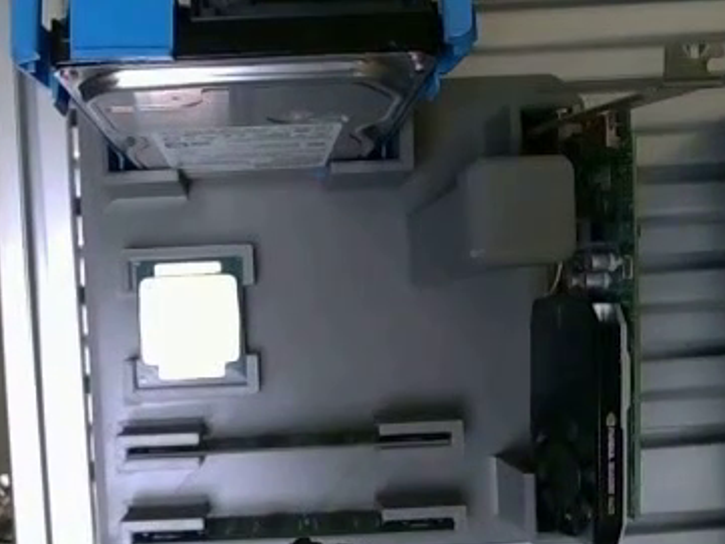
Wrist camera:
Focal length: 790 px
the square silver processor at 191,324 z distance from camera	33 cm
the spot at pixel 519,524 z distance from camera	33 cm
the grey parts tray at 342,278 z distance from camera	35 cm
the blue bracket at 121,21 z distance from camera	20 cm
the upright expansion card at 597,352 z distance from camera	29 cm
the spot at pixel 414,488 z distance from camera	35 cm
